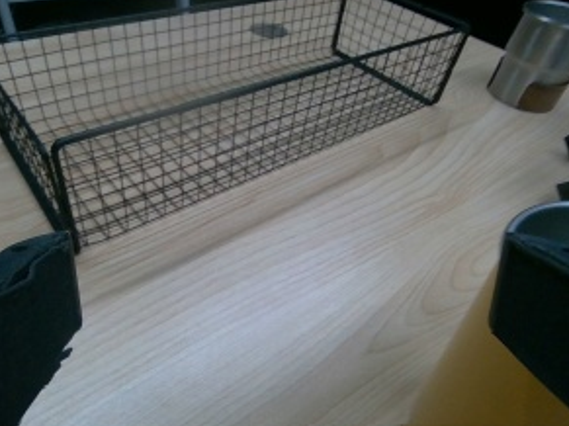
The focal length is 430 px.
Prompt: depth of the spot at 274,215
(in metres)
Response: 0.29 m or so.

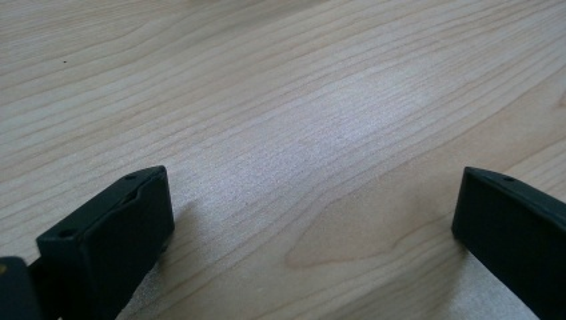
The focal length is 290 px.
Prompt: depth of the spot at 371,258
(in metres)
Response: 0.09 m or so.

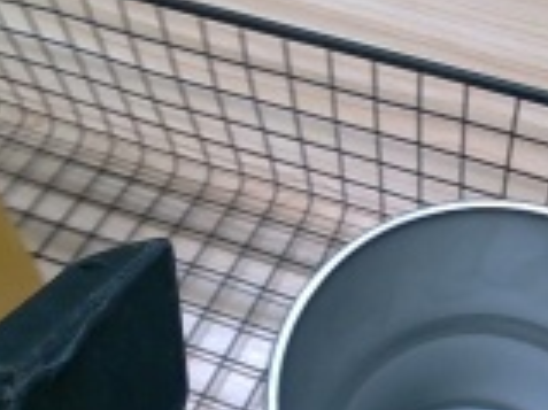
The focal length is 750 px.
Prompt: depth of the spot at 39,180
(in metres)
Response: 0.29 m or so.

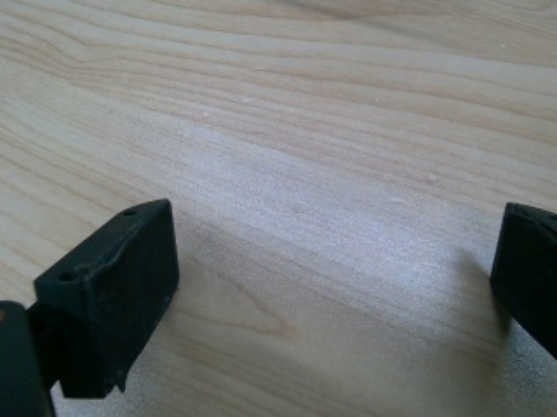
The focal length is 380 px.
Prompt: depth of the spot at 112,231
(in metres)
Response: 0.08 m or so.

